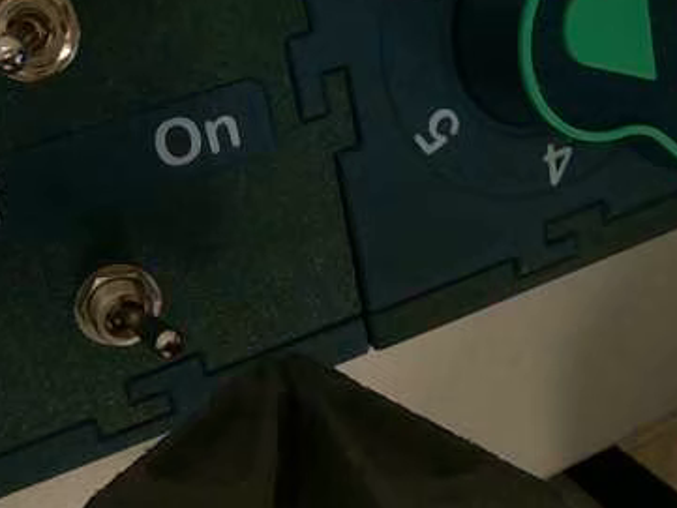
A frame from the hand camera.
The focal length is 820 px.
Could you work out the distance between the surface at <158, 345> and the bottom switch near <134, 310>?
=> approx. 0.9 cm
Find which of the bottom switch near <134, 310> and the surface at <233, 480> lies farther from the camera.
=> the bottom switch near <134, 310>
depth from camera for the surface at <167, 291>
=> approx. 15.8 cm
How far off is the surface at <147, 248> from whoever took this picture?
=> approx. 15.3 cm
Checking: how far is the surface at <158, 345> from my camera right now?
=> approx. 15.5 cm
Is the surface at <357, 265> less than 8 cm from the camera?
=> no
